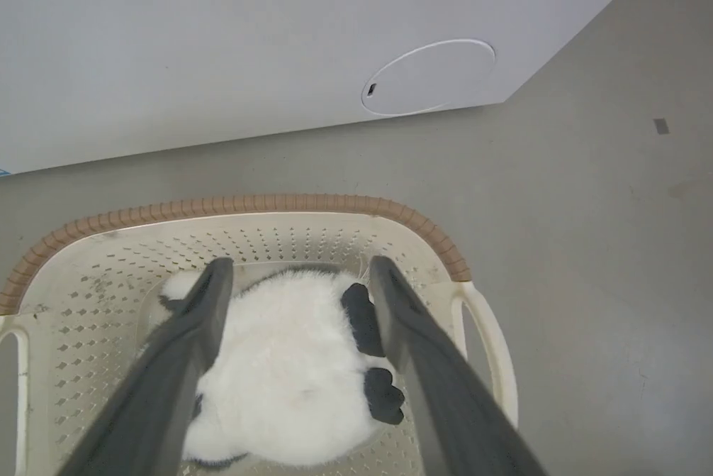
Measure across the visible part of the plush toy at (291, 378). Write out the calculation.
Actual size ~ 13.9 cm
Endpoints: (287, 268), (295, 465)
Size in pixels = sqrt((295 - 287)**2 + (465 - 268)**2) = 197 px
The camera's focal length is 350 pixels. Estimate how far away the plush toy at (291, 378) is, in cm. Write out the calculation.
Depth = focal length * actual size / size in pixels = 350 * 13.9 / 197 = 24.7 cm
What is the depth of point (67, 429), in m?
0.26
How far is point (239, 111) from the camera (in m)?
0.31
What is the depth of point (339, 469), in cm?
29.5
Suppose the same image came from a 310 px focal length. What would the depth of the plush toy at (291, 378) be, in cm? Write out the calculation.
Depth = focal length * actual size / size in pixels = 310 * 13.9 / 197 = 21.9 cm
